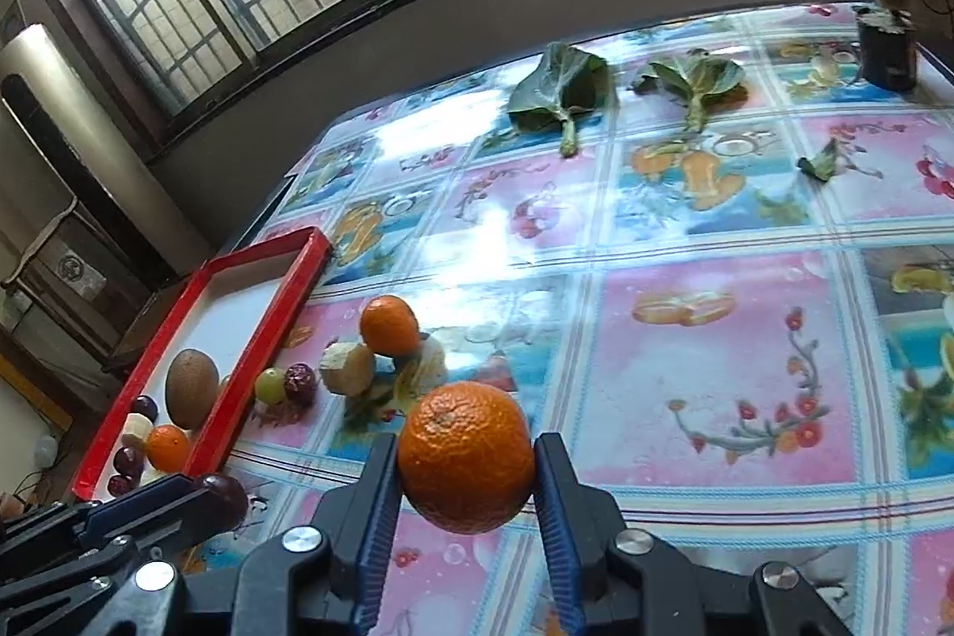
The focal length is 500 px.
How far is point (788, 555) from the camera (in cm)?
13.0
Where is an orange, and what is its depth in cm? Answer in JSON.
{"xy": [468, 468], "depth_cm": 9.7}
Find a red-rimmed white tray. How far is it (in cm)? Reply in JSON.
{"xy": [235, 312], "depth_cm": 43.7}
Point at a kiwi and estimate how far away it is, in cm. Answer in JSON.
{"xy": [190, 377], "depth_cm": 32.2}
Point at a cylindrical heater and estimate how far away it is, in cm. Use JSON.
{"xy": [164, 250], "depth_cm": 168.6}
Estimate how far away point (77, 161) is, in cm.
135.9
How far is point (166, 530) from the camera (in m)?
0.135
